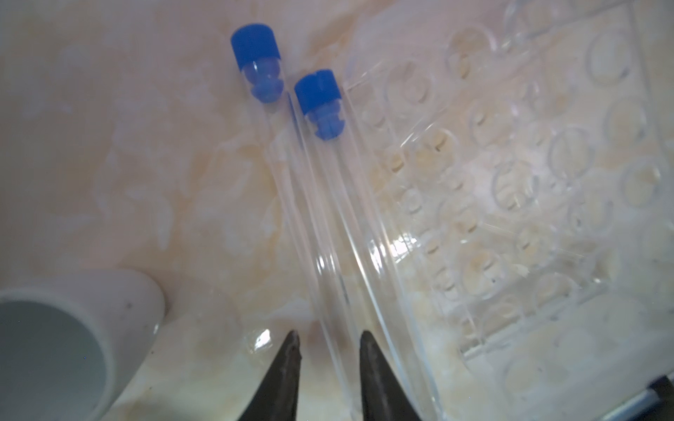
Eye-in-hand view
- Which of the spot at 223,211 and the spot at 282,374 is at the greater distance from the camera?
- the spot at 223,211
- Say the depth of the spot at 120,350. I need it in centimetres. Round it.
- 7 cm
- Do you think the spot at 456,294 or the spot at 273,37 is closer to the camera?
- the spot at 273,37
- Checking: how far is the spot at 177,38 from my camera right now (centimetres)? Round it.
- 9 cm
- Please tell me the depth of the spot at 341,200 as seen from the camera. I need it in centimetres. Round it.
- 10 cm
